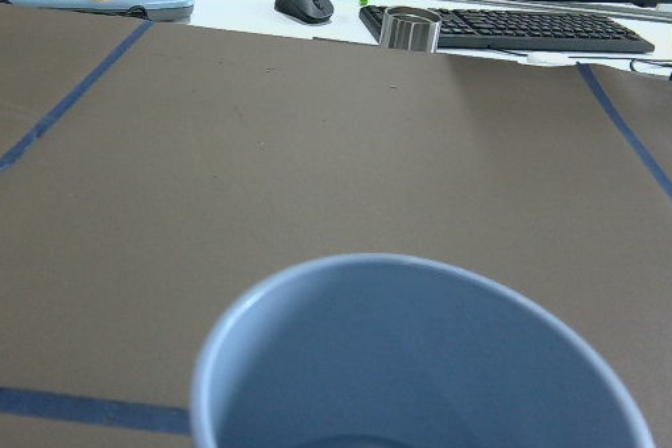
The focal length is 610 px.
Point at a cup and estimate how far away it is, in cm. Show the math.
Location: (411, 28)
Endpoints: (382, 25), (437, 31)
Size in the image = sqrt((437 - 382)^2 + (31 - 25)^2) = 55 px
True size: about 5.4 cm
Distance = focal length * true size / size in the image = 610 * 5.4 / 55 = 59.9 cm
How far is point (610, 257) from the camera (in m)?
0.320
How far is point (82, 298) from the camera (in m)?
0.258
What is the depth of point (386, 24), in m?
0.601
